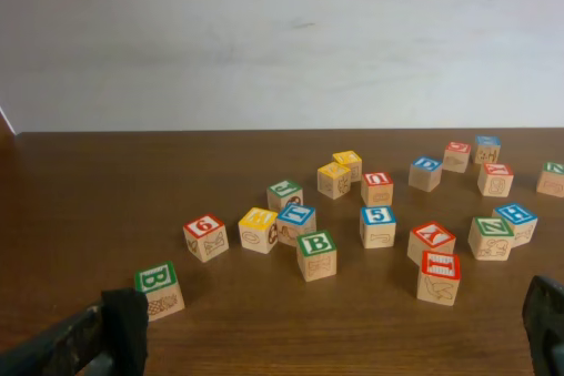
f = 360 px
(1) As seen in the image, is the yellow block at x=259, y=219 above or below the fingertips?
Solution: Above.
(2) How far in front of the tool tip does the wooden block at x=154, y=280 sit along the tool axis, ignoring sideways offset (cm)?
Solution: Around 15 centimeters.
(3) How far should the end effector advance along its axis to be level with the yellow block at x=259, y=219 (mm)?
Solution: Around 233 millimeters.
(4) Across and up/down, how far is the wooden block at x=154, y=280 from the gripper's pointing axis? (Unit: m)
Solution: Left by 0.14 meters, down by 0.13 meters.
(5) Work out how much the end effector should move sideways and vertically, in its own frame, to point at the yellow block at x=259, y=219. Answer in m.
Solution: Left by 0.06 meters, down by 0.12 meters.
